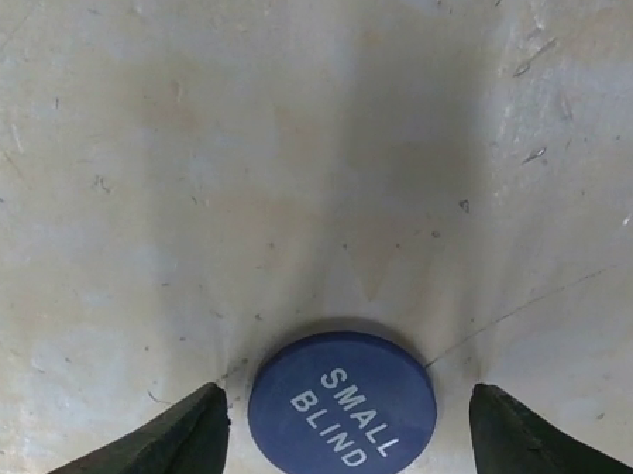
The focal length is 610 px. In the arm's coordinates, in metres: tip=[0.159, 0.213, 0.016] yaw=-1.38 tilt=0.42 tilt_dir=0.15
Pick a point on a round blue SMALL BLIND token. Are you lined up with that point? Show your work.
Round blue SMALL BLIND token: pixel (340, 405)
Where the gripper would land: (352, 394)
Gap right in the picture ≈ -0.003 m
Gap up in the picture ≈ -0.001 m
Picture right, in the arm's axes = (cos(yaw), sin(yaw)) = (cos(-1.38), sin(-1.38)) = (0.190, -0.982)
Picture up, in the arm's axes = (-sin(yaw), cos(yaw)) = (0.982, 0.190)
Move = gap right × picture right + gap up × picture up = -0.003 × (0.190, -0.982) + (-0.001) × (0.982, 0.190) = (-0.002, 0.003) m
Goal = tip + move = (0.159, 0.213) + (-0.002, 0.003) = (0.157, 0.216) m
Distance to move = √((-0.002)² + 0.003²) = 0.004 m
Lined up (within 0.02 m)? 0.004 < 0.02, so yes
